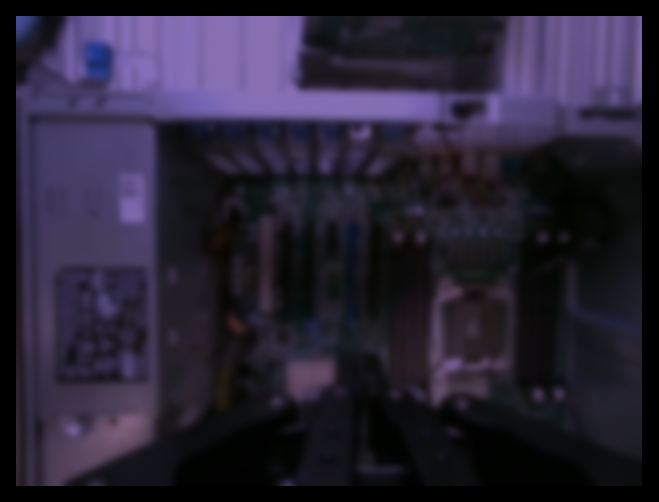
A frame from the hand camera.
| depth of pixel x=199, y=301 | 11.5 in |
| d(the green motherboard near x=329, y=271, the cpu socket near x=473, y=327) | 5.9 in |
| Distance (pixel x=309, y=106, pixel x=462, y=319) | 10.0 in |
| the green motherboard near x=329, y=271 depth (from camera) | 14.4 in |
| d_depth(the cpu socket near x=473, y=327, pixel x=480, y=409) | 10.6 in |
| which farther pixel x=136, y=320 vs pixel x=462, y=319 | Pixel x=462, y=319 |
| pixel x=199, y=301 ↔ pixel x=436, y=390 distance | 9.3 in |
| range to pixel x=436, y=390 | 14.5 in |
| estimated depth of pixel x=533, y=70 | 15.1 in |
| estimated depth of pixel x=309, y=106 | 8.2 in |
